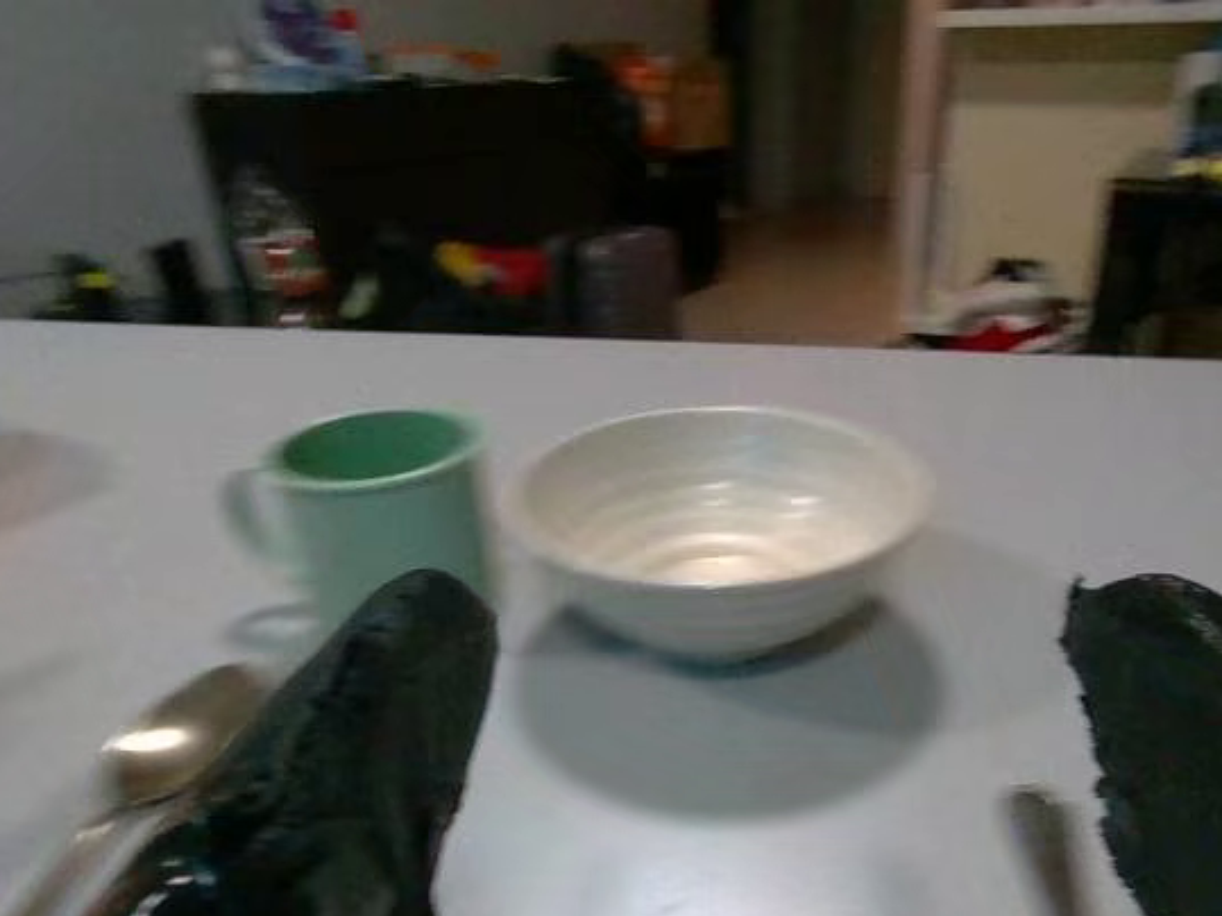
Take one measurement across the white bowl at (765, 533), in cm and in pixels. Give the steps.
True span ≈ 13.2 cm
Endpoints: (518, 533), (912, 533)
Span in pixels = 912 − 518 = 394 px
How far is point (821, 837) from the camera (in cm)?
27.1
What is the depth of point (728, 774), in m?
0.297
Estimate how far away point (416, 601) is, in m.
0.086
